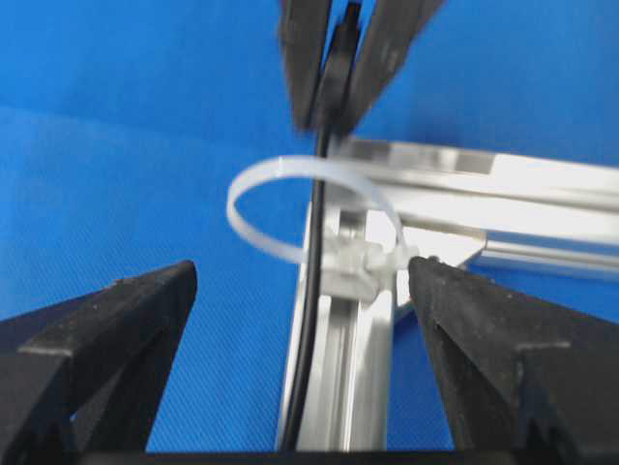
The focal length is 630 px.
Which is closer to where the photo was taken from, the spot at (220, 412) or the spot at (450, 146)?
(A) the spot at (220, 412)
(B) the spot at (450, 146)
(A)
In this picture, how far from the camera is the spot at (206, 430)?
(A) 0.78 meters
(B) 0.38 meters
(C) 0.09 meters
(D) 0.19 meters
(D)
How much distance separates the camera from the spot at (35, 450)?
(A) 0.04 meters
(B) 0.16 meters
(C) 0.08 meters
(C)
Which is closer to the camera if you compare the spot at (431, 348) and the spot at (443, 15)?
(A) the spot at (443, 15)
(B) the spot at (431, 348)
(B)
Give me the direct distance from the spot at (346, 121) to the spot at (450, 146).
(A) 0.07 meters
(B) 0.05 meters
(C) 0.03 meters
(A)
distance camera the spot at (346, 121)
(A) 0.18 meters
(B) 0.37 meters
(A)
